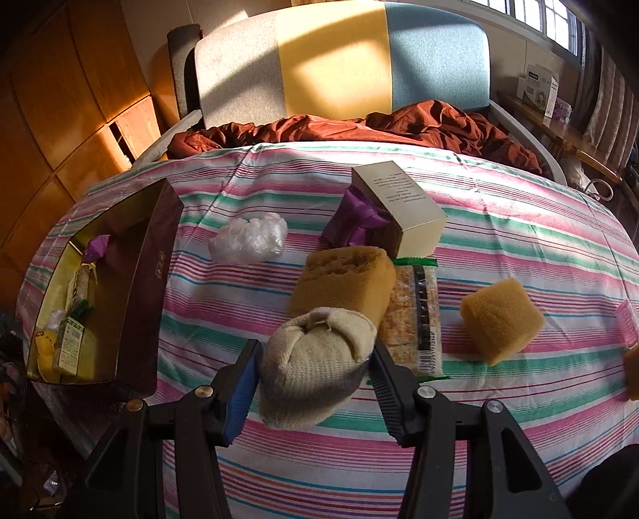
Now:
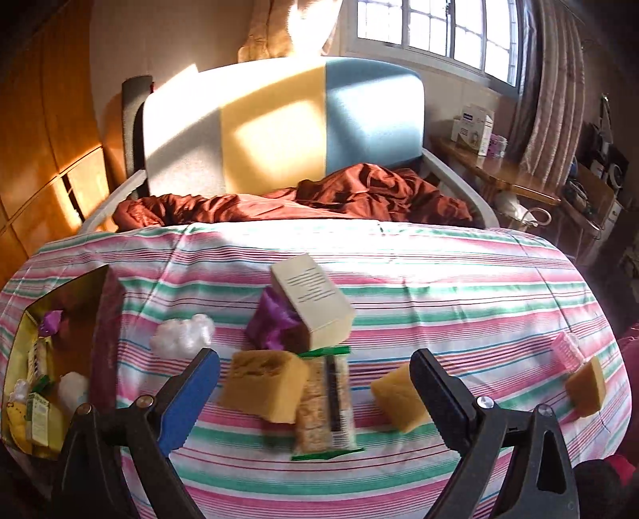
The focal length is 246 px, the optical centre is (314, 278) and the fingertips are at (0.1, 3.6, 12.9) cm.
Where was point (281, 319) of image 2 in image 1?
[367, 216]
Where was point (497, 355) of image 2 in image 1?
[571, 303]
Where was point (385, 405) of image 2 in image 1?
[475, 328]
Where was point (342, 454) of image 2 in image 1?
[426, 381]
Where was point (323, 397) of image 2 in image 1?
[411, 309]
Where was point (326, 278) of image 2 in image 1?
[414, 184]
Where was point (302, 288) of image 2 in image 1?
[390, 189]
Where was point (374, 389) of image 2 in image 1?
[465, 306]
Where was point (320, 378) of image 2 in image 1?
[408, 287]
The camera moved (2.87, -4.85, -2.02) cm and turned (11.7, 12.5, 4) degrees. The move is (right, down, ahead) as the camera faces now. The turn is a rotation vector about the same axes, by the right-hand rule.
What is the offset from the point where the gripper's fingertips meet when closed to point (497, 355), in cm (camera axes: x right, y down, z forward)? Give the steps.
In image 1: (571, 303)
Lens distortion: too large to triangulate
Estimated depth ≈ 23.5 cm
Right of the camera ≈ 23.0 cm
Down from the camera ≈ 9.6 cm
From the fingertips = (right, down, depth) - fingertips = (23.0, 9.6, 23.5) - (0.1, 3.6, 12.9) = (22.9, 6.0, 10.6) cm
Between the fingers? no
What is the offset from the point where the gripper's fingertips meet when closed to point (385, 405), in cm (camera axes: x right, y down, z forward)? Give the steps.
In image 1: (475, 328)
Lens distortion: too large to triangulate
Estimated depth ≈ 18.9 cm
Right of the camera ≈ 6.3 cm
Down from the camera ≈ 11.2 cm
From the fingertips = (right, down, depth) - fingertips = (6.3, 11.2, 18.9) - (0.1, 3.6, 12.9) = (6.2, 7.6, 6.0) cm
Between the fingers? no
